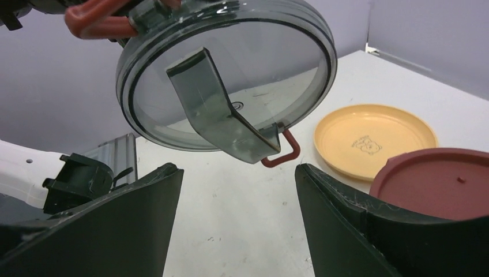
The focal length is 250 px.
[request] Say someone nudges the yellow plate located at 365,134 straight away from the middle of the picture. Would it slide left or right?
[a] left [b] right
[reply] [b] right
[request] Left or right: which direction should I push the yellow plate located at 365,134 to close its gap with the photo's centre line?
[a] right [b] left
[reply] [b] left
